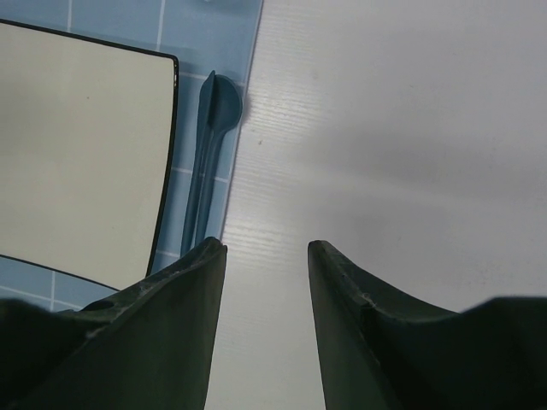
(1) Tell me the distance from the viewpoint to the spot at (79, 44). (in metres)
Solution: 0.279
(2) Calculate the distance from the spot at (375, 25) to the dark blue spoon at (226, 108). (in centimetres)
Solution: 13.4
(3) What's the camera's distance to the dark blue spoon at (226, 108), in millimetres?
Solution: 275
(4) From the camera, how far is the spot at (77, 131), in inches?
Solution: 11.7
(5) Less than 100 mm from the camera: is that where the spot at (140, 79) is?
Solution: No.
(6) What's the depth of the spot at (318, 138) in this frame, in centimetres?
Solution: 28.3
